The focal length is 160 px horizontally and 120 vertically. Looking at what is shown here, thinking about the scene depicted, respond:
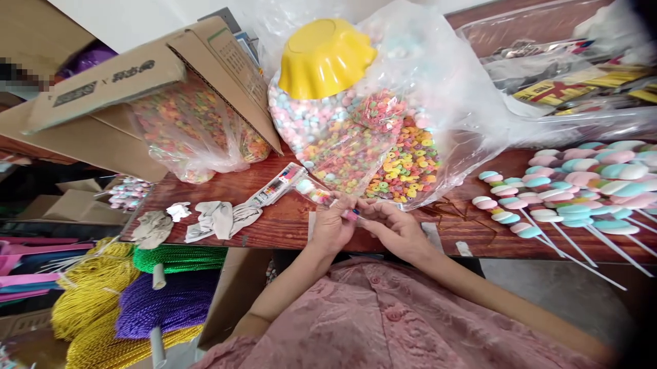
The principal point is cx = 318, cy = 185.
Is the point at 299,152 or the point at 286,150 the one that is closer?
the point at 299,152

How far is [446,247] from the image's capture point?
28.6 centimetres

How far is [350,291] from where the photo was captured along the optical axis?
0.212m

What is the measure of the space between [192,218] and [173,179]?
266mm

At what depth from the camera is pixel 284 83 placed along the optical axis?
1.387 ft

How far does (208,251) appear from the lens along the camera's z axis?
0.842 metres

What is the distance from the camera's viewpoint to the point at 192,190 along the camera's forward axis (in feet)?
1.764

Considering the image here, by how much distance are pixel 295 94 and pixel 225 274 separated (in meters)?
0.858

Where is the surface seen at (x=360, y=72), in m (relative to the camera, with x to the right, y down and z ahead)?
(0.093, -0.336, 0.360)

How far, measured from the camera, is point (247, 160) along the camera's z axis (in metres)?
0.465

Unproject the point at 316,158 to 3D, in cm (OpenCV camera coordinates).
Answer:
(-0.7, -9.7, 42.3)

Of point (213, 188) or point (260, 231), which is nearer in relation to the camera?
point (260, 231)

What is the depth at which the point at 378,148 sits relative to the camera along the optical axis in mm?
350

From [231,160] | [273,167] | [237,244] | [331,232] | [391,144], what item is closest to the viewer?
[331,232]

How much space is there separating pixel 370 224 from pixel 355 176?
161 mm

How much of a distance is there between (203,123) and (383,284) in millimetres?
702

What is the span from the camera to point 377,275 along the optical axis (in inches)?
10.09

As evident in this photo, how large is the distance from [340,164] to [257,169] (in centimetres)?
26.5

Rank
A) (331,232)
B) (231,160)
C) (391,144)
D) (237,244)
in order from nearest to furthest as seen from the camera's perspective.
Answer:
(331,232) → (391,144) → (237,244) → (231,160)

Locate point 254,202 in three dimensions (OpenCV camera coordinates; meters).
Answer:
(-0.163, 0.056, 0.409)

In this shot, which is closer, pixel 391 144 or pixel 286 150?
pixel 391 144

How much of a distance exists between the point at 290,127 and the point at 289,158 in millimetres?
113

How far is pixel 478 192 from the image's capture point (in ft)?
1.045
